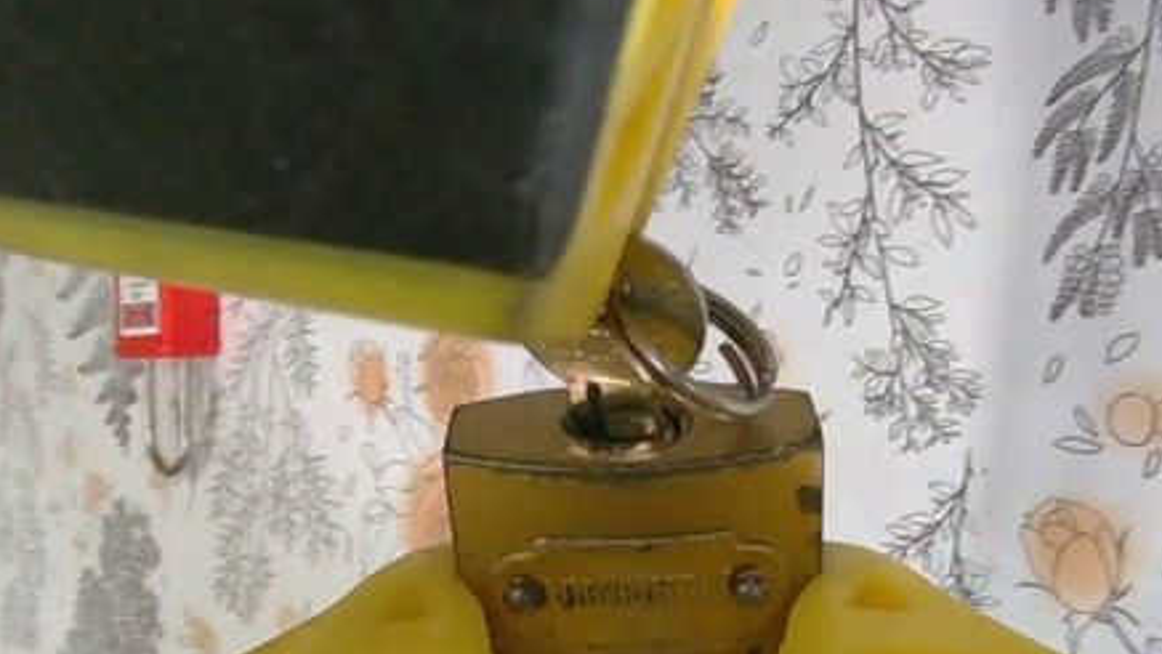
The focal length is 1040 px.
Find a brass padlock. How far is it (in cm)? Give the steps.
Pixel: (636, 533)
Edge pixels: (456, 554), (820, 554)
Apparent size = 820 - 456 = 364 px
True size: about 2.8 cm
Distance = focal length * true size / apparent size = 1040 * 2.8 / 364 = 8.0 cm
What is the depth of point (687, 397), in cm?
8.2
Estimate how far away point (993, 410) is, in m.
0.188
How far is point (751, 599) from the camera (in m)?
0.080
